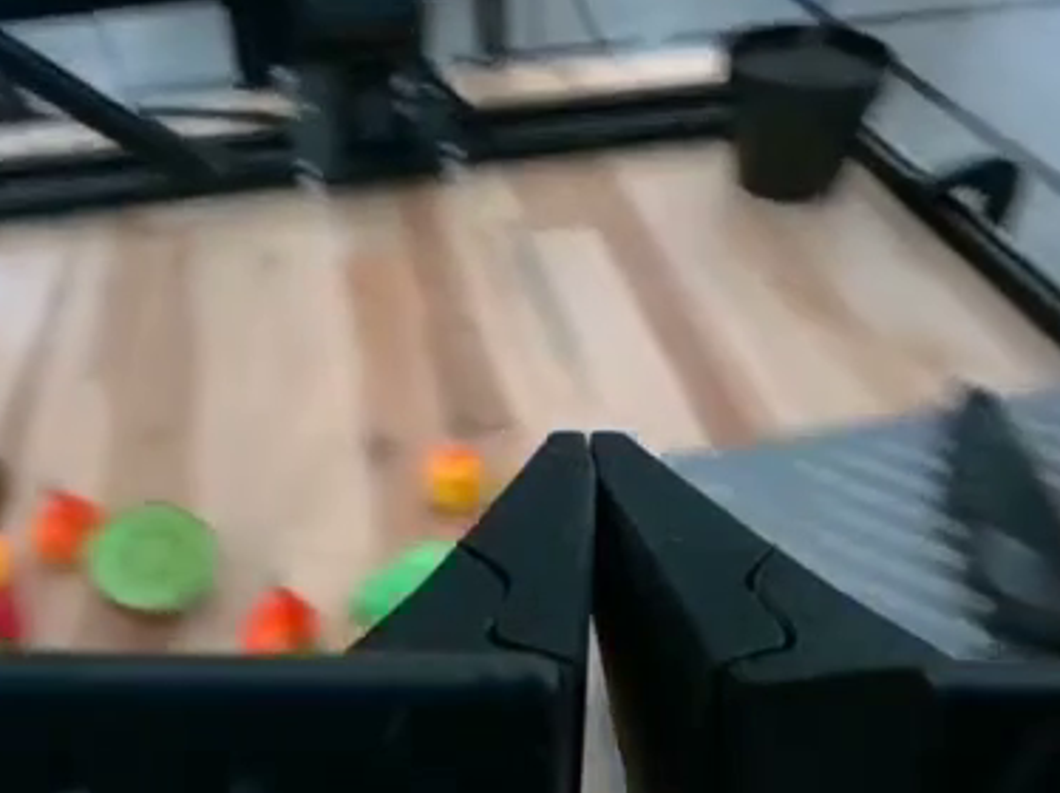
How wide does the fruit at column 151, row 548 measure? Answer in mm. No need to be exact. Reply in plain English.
51 mm
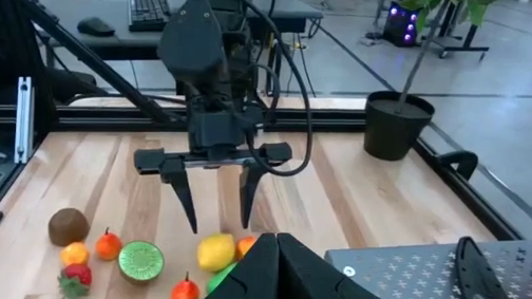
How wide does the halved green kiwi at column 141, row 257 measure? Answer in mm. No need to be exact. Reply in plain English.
50 mm
